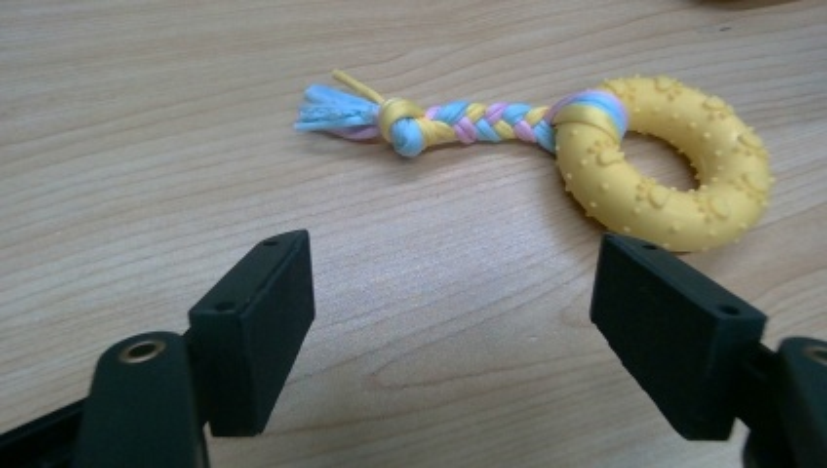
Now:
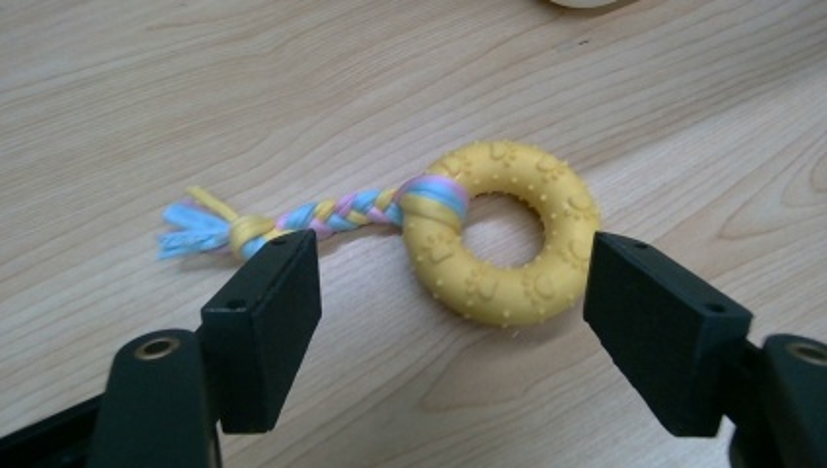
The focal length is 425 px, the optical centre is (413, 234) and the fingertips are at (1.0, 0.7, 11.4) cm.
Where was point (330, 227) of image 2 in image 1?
[477, 130]
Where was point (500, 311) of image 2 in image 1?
[670, 222]
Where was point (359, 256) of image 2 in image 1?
[498, 168]
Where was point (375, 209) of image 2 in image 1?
[525, 122]
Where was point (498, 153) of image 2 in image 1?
[663, 85]
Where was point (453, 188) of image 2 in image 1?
[619, 106]
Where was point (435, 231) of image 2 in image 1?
[602, 138]
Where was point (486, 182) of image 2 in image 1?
[645, 113]
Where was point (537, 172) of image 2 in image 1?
[702, 110]
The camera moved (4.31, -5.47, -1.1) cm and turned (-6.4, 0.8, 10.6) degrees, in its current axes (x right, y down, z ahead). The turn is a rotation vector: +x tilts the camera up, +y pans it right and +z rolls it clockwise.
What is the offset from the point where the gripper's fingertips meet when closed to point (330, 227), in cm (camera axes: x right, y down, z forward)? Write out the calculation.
Same point in image 1: (477, 130)
Lens distortion: small
Without the rotation = (477, 130) rotated by (6.4, -0.8, -10.6) degrees = (448, 69)
Shift in y = 69 − 227 = -158 px
Pixels from centre = 69 − 234 = -165 px
Depth = (focal length × move down − pixels from centre × move ahead) ÷ shift = (425 × (-5.47) − (-165) × (-1.1)) ÷ (-158) = (-2324.75 − 181.5) ÷ (-158) = -2506.25 ÷ (-158) = 15.9 cm
Right of the camera = (x − centre x) × depth ÷ focal length = (330 − 413) × 15.9 ÷ 425 = -3.1 cm
Down from the camera = (y − centre y) × depth ÷ focal length = (227 − 234) × 15.9 ÷ 425 = -0.3 cm
Offset = (right, down, depth) − fingertips = (-3.1, -0.3, 15.9) − (1.0, 0.7, 11.4) = (-4.1, -1.0, 4.5) cm
Would closing now pinch that exact spot? no
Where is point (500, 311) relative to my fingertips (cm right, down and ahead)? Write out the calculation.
Same point in image 1: (670, 222)
Lens distortion: small
Without the rotation = (670, 222) rotated by (6.4, -0.8, -10.6) degrees = (655, 128)
Shift in y = 128 − 311 = -183 px
Pixels from centre = 128 − 234 = -106 px
Depth = (focal length × move down − pixels from centre × move ahead) ÷ shift = (425 × (-5.47) − (-106) × (-1.1)) ÷ (-183) = (-2324.75 − 116.6) ÷ (-183) = -2441.35 ÷ (-183) = 13.3 cm
Right of the camera = (x − centre x) × depth ÷ focal length = (500 − 413) × 13.3 ÷ 425 = 2.7 cm
Down from the camera = (y − centre y) × depth ÷ focal length = (311 − 234) × 13.3 ÷ 425 = 2.4 cm
Offset = (right, down, depth) − fingertips = (2.7, 2.4, 13.3) − (1.0, 0.7, 11.4) = (1.7, 1.7, 1.9) cm
Would closing now pinch that exact spot? no
